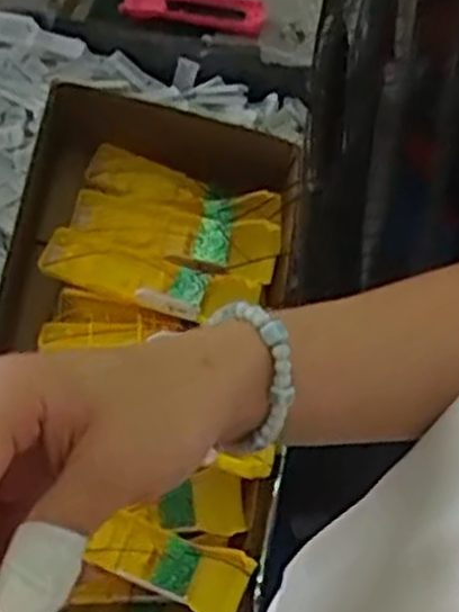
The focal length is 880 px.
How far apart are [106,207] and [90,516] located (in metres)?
0.486

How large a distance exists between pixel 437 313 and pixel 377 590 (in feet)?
0.428

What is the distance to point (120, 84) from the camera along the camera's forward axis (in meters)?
0.975

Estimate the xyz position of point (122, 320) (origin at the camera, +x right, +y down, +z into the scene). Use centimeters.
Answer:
(-8.1, 1.2, 68.3)

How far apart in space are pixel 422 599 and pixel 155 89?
74.9 cm

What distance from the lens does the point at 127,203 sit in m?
0.756

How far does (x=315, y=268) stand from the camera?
72.0cm

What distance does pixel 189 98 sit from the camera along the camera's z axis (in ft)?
3.147

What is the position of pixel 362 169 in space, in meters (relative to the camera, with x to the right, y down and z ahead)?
(0.108, -0.109, 0.735)

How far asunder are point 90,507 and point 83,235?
17.83 inches

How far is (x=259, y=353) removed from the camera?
33.9 centimetres

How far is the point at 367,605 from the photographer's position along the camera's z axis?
1.122 feet

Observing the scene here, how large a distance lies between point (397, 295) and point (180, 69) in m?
0.618

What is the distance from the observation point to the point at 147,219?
73.8 cm

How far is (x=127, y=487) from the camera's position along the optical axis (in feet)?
0.949

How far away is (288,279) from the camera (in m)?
0.717

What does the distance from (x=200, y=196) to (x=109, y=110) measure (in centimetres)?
10.1

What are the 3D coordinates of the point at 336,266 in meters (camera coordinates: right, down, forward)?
(0.088, -0.031, 0.729)
